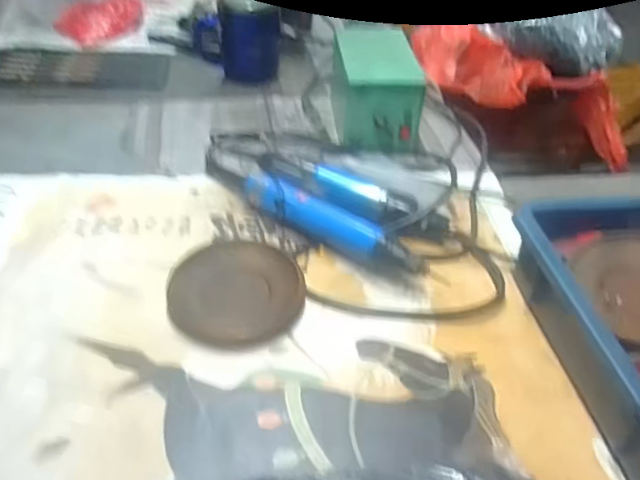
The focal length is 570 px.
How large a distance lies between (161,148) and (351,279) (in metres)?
0.307

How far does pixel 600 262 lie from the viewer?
48.9 cm

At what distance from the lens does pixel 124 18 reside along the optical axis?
919mm

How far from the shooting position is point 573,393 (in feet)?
1.476

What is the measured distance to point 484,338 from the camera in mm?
486

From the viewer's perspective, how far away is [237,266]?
51.5cm

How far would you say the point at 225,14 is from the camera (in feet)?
2.568

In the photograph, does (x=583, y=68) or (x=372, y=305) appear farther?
(x=583, y=68)

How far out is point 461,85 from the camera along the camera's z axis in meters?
0.848

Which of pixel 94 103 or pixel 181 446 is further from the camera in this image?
pixel 94 103

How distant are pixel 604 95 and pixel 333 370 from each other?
2.328 feet

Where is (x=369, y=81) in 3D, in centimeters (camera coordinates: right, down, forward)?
(5.6, -17.7, 63.3)

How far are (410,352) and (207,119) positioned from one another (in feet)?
1.414

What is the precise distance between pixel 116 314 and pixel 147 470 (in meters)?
0.146

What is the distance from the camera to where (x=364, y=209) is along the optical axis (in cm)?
57.2

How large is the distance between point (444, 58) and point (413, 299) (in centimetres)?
45.9

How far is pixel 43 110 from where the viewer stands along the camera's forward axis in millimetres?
733

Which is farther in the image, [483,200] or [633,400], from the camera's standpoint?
[483,200]

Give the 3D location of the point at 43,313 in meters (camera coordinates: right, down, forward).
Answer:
(-0.233, 0.062, 0.484)

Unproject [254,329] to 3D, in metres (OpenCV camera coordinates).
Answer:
(-0.055, 0.075, 0.481)

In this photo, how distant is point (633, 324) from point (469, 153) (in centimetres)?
33.2

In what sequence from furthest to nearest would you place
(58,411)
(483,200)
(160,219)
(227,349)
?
(483,200), (160,219), (227,349), (58,411)

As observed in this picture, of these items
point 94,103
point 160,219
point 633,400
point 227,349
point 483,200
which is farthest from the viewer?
point 94,103
